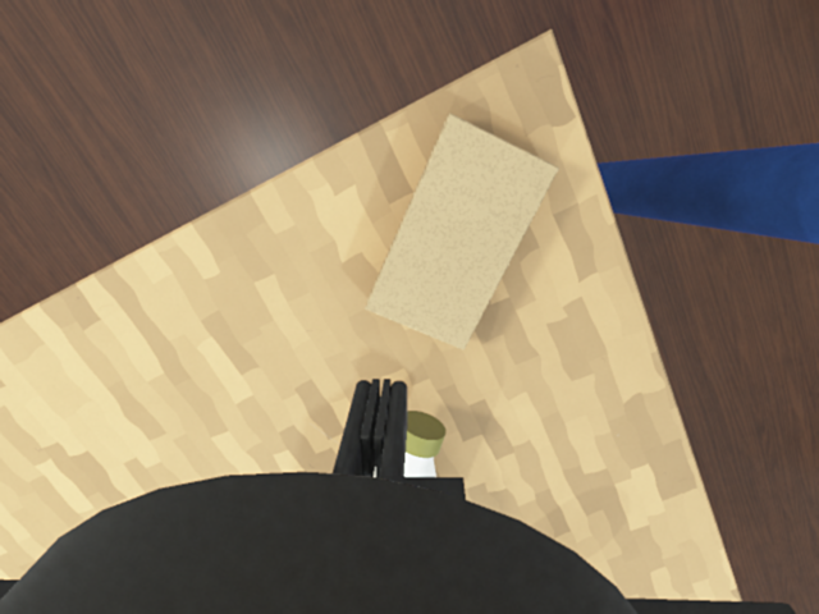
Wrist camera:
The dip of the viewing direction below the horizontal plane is 73°.
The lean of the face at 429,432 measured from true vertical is 1°.
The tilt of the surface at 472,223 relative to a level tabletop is 0°.
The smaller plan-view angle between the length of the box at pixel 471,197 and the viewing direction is 27°.
